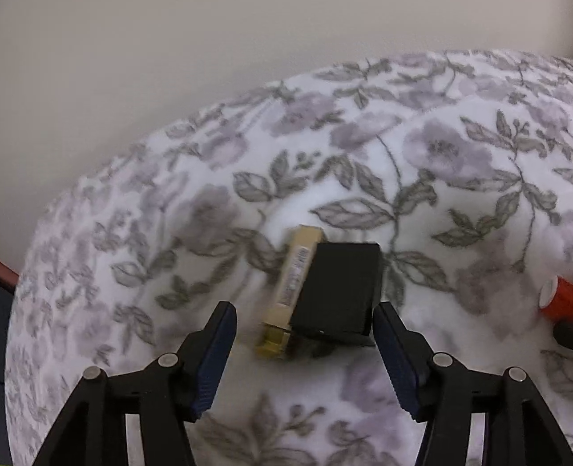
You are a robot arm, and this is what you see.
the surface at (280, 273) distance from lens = 180 mm
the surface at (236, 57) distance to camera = 296 mm
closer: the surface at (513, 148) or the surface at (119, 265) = the surface at (513, 148)
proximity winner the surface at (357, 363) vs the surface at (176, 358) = the surface at (176, 358)
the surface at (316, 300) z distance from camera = 137 mm
